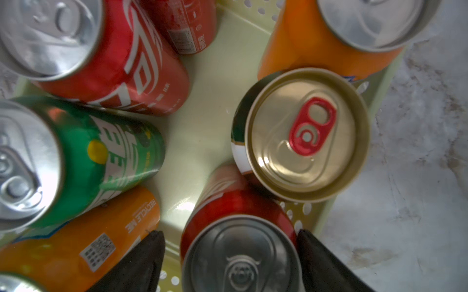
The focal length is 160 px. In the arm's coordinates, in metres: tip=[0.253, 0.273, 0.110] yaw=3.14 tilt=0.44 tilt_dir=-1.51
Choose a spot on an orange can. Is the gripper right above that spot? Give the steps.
Orange can: pixel (65, 256)
Going straight down, the gripper lands at: (231, 238)
Offset right in the image ~ -0.087 m
Offset up in the image ~ -0.005 m
Image right, in the arm's axes = (cos(yaw), sin(yaw)) = (cos(3.14), sin(3.14)) = (-1.000, 0.002)
Image up, in the arm's axes = (-sin(yaw), cos(yaw)) = (-0.002, -1.000)
Move = offset right * image right + offset up * image up = -0.087 * (-1.000, 0.002) + (-0.005) * (-0.002, -1.000) = (0.087, 0.005) m
New position = tip + move = (0.253, 0.273) + (0.087, 0.005) = (0.340, 0.278) m
Length of the move = sqrt(0.087**2 + 0.005**2) = 0.087 m
Lined up (within 0.02 m)? 0.087 >= 0.02, so no
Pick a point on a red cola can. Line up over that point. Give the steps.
Red cola can: pixel (239, 254)
Going straight down, the gripper lands at: (231, 238)
Offset right in the image ~ 0.005 m
Offset up in the image ~ 0.004 m
Image right, in the arm's axes = (cos(yaw), sin(yaw)) = (cos(3.14), sin(3.14)) = (-1.000, 0.002)
Image up, in the arm's axes = (-sin(yaw), cos(yaw)) = (-0.002, -1.000)
Move = offset right * image right + offset up * image up = 0.005 * (-1.000, 0.002) + 0.004 * (-0.002, -1.000) = (-0.005, -0.004) m
New position = tip + move = (0.253, 0.273) + (-0.005, -0.004) = (0.248, 0.269) m
Length of the move = sqrt((-0.005)**2 + (-0.004)**2) = 0.006 m
Already lined up (within 0.02 m)? 0.006 < 0.02, so yes
